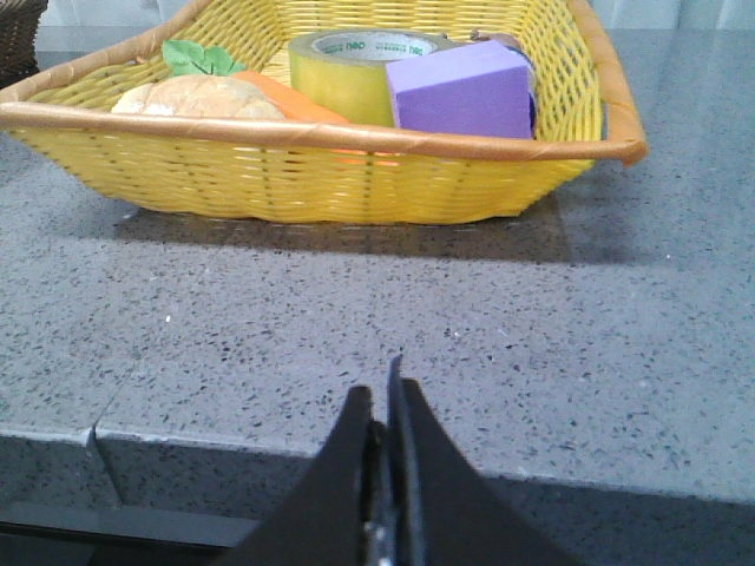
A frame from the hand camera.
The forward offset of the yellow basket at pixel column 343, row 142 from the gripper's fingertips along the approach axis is 6 in.
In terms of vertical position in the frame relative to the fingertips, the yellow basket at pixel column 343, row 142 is further up.
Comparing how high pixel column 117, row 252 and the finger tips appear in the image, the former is higher.
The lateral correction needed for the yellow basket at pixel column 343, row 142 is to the left.
